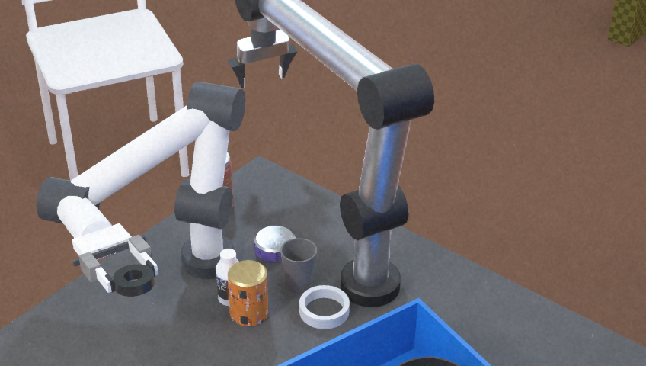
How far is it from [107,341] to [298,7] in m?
0.725

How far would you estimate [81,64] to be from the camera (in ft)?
11.167

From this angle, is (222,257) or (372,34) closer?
(222,257)

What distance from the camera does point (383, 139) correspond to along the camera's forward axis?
1806 millimetres

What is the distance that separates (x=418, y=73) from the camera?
5.757 ft

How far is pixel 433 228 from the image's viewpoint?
348.0 centimetres

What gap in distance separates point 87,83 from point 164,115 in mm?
700

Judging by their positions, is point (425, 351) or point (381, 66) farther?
point (425, 351)

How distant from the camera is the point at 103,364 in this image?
1.930 metres

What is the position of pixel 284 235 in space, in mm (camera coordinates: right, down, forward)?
(-79, 109, 2173)

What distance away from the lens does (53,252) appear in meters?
3.365

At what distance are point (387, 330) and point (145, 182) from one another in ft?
6.370

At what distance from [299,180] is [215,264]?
0.366 meters

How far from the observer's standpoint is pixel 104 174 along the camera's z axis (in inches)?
78.04

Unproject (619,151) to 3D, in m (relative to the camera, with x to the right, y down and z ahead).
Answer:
(1.080, -0.115, 3.841)

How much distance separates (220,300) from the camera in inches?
81.02

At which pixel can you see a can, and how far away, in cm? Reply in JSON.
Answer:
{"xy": [247, 293], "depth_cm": 195.4}

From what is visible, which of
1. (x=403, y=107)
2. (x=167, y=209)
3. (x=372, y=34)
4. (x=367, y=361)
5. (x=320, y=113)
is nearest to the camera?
(x=403, y=107)
